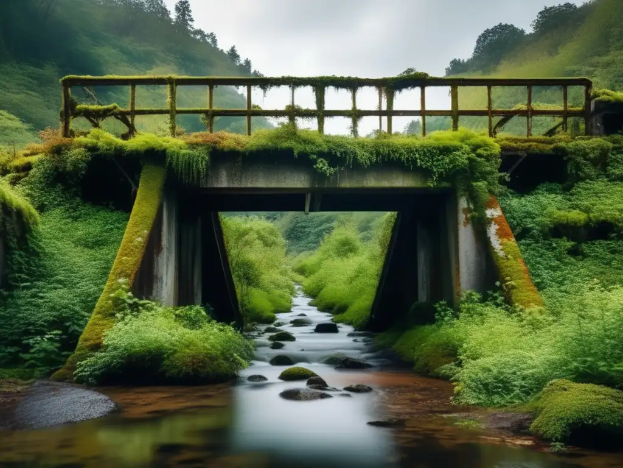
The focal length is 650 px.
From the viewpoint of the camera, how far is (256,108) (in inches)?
672

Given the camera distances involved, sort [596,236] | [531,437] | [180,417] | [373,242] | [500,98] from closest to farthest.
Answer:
[531,437]
[180,417]
[596,236]
[373,242]
[500,98]

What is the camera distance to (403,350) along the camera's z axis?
18219 millimetres

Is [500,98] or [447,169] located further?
[500,98]

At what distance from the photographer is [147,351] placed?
12578 mm

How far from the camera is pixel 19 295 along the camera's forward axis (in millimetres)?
14398

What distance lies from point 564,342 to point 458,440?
2837 mm

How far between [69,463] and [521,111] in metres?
14.5

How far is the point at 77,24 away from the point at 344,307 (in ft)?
154

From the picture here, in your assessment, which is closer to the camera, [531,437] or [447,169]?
[531,437]

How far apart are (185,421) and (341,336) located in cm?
1505

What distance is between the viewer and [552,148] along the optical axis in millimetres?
17562

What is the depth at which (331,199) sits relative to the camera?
19.6 meters

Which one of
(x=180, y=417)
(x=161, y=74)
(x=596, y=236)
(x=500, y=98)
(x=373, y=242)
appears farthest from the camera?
(x=161, y=74)

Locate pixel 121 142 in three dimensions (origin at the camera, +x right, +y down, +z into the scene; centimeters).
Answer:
(-478, -230, 1634)

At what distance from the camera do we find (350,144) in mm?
16484

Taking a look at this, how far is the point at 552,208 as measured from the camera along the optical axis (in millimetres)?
17047

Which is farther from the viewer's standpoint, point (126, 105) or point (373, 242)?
point (126, 105)

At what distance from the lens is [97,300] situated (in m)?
14.6

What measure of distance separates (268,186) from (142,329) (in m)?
5.50

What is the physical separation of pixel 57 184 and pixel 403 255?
454 inches

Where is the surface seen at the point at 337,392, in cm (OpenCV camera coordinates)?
(50, 306, 1255)

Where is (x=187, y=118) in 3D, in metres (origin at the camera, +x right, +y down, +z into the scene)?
(-13.42, -12.50, 70.50)
